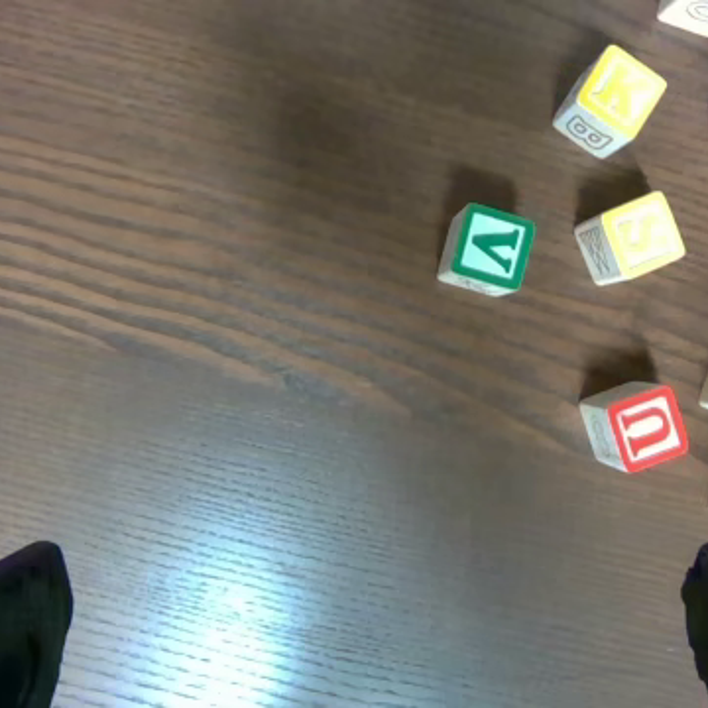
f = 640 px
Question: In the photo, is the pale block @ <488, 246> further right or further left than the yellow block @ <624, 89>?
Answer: Left.

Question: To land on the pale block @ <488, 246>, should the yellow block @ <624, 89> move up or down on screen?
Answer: Down.

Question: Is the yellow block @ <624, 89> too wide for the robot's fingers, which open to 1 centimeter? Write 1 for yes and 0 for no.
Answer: 1

